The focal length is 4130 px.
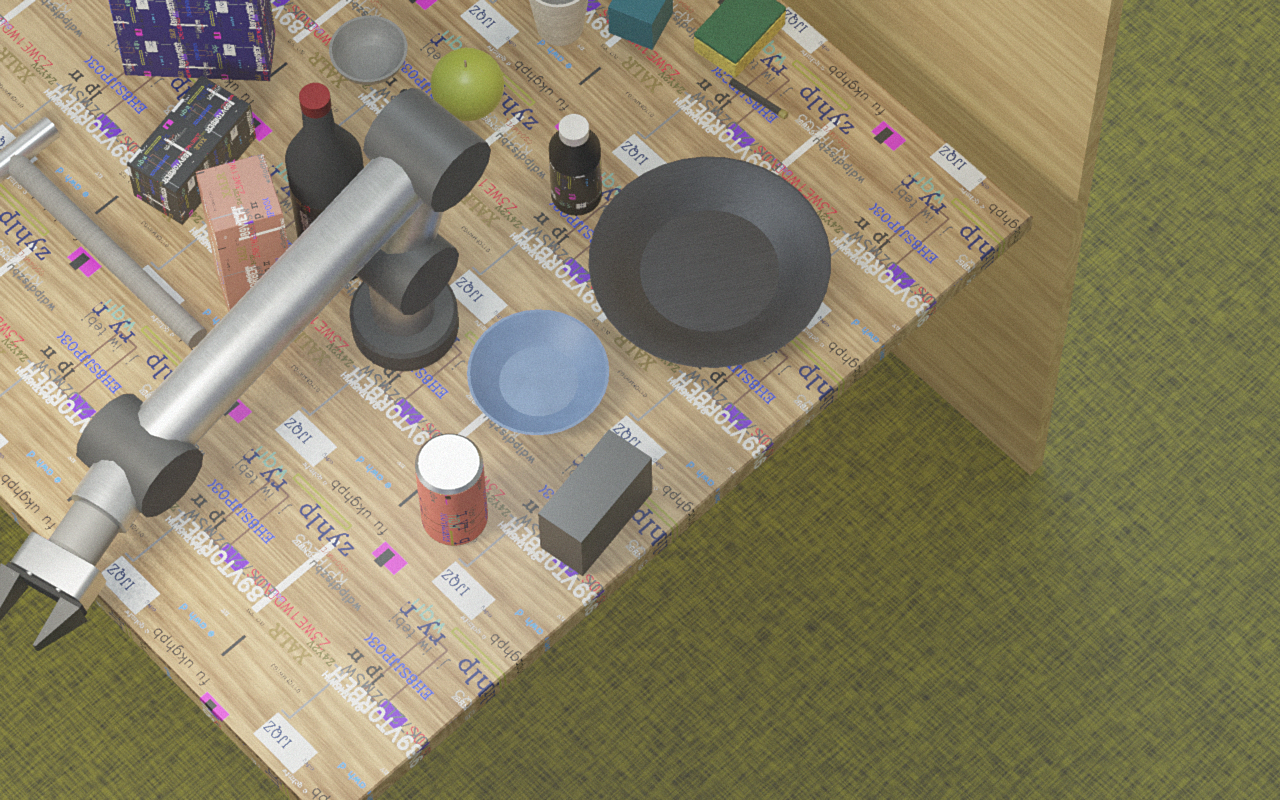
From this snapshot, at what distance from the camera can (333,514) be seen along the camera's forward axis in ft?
13.379

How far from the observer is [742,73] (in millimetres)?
4311

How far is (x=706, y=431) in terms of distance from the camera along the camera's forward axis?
4117 mm

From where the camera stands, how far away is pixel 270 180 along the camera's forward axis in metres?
4.023

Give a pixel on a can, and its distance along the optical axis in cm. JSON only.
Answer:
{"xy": [451, 489], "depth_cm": 395.4}

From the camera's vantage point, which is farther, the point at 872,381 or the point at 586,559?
the point at 872,381

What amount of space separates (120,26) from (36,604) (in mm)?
834

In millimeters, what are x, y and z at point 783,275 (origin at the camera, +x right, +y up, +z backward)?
(146, 126, -4193)

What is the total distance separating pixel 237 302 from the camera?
4.128 meters

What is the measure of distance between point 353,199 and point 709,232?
1.485ft

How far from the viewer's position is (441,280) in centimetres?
405.3

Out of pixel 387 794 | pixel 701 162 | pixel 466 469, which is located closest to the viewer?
pixel 466 469

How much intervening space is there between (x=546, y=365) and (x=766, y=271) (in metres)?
0.247

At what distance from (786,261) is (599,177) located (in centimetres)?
20.8

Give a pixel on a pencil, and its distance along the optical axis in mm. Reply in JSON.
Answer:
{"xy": [756, 97], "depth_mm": 4288}

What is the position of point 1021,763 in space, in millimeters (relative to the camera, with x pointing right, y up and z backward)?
(431, -411, -4664)

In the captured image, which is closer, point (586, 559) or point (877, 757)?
point (586, 559)

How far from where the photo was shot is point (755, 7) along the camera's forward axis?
4309mm

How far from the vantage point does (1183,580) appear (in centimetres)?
476.8
